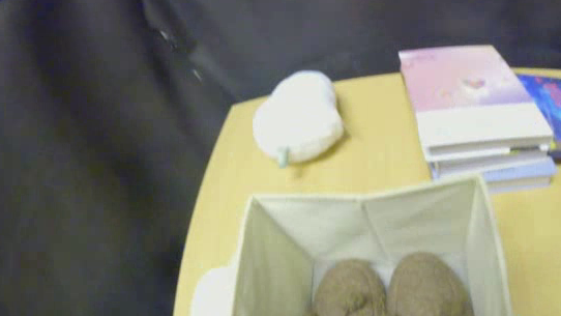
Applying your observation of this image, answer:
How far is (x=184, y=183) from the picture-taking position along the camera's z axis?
0.84 meters

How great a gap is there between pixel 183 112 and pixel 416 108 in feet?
2.05

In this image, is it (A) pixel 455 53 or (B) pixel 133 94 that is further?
(B) pixel 133 94

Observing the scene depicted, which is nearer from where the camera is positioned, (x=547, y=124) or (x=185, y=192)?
(x=547, y=124)

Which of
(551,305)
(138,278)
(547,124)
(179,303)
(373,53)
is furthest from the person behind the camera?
(373,53)

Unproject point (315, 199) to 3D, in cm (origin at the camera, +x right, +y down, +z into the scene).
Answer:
(2.9, 4.0, 28.5)

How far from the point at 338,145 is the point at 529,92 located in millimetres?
316

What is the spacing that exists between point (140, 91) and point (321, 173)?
505 mm

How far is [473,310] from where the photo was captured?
256 millimetres

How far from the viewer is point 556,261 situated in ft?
0.91

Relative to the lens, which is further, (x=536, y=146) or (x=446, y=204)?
(x=536, y=146)

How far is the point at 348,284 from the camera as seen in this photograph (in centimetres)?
32.3

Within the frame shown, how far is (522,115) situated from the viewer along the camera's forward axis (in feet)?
1.12

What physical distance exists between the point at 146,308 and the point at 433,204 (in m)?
0.65

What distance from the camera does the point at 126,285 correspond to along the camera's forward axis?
621 mm

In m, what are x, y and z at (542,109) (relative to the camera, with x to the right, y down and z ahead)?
(0.341, -0.107, 0.369)

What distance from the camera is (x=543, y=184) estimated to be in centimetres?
35.0

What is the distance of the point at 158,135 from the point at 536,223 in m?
0.78

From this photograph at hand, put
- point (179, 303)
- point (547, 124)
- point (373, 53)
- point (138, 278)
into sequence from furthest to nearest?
point (373, 53) → point (138, 278) → point (179, 303) → point (547, 124)

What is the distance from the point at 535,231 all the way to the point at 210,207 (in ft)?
1.66

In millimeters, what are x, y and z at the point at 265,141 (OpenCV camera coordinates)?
(-24, -30, 539)

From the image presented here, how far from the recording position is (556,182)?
1.148 feet

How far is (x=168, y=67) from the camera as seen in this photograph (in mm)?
816
